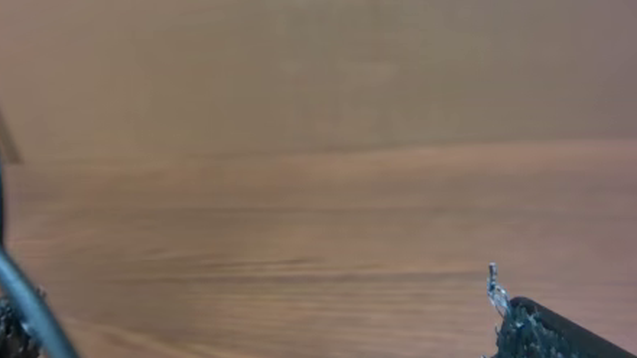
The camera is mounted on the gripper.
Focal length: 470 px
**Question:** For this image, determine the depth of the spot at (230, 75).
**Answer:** 0.693 meters from the camera.

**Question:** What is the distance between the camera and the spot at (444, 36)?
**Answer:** I'd estimate 0.570 meters.

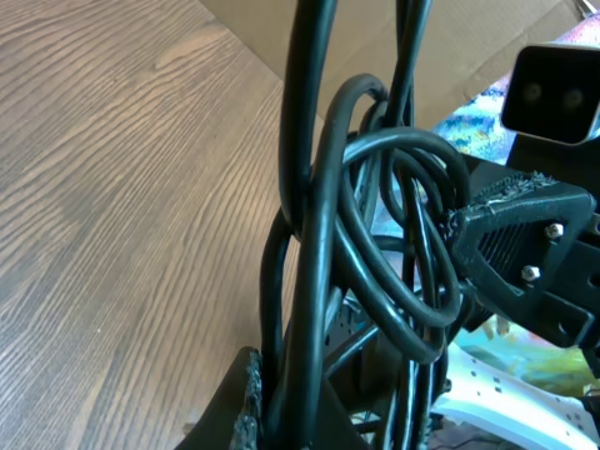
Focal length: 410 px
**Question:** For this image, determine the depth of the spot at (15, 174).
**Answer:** 0.365 meters from the camera.

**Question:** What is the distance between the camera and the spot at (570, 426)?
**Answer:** I'd estimate 0.412 meters.

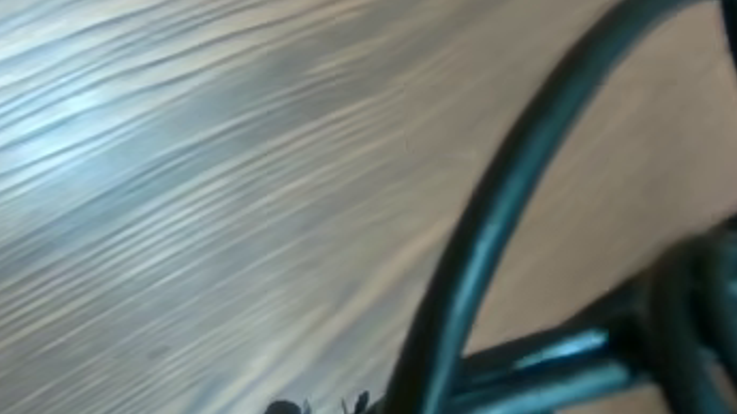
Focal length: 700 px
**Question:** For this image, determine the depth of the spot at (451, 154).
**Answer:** 0.351 meters from the camera.

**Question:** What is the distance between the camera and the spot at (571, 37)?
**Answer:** I'd estimate 0.389 meters.

